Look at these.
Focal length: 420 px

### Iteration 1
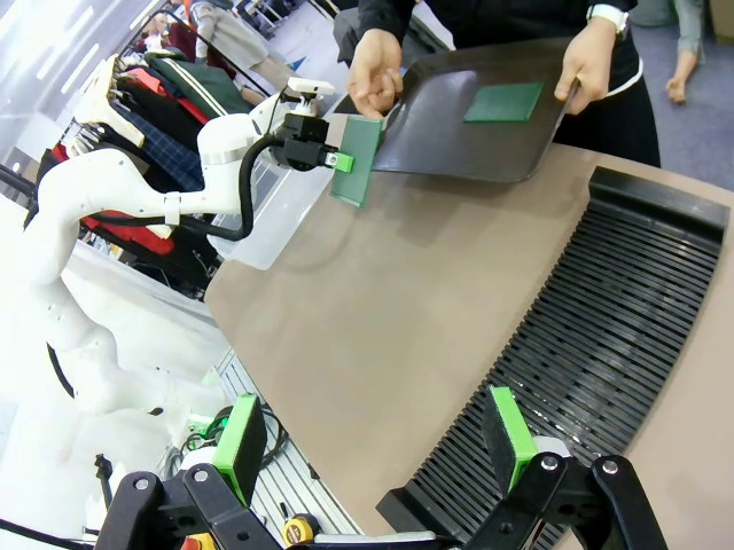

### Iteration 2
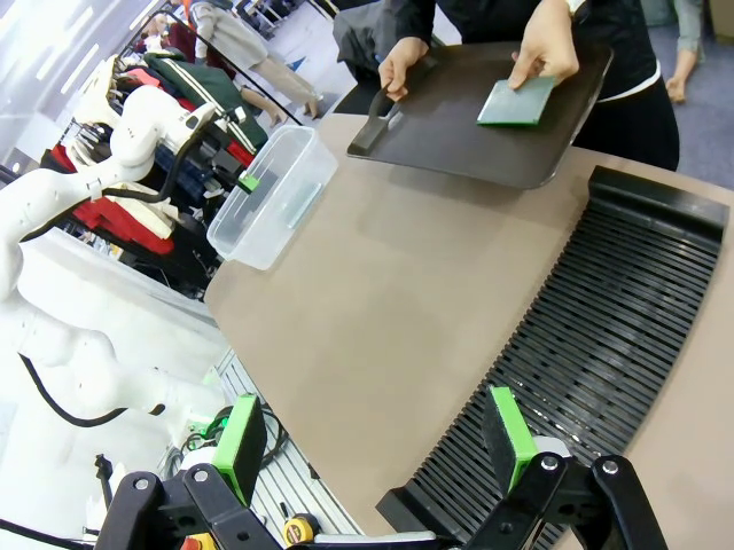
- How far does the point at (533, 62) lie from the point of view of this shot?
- approximately 473 mm
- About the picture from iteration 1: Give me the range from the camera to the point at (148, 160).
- approximately 1681 mm
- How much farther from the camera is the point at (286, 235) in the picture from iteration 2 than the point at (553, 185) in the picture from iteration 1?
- 346 mm
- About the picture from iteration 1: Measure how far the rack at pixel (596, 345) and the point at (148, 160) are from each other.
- approximately 1915 mm
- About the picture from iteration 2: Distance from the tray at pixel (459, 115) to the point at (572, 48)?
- approximately 209 mm
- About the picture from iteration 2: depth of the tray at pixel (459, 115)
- approximately 591 mm
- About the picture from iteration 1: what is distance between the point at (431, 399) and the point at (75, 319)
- approximately 708 mm
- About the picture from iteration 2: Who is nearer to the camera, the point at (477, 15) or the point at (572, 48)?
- the point at (572, 48)
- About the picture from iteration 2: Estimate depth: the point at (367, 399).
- approximately 569 mm
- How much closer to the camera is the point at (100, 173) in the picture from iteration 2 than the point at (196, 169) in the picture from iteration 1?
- 1087 mm
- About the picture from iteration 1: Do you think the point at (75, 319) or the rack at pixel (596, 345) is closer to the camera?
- the rack at pixel (596, 345)
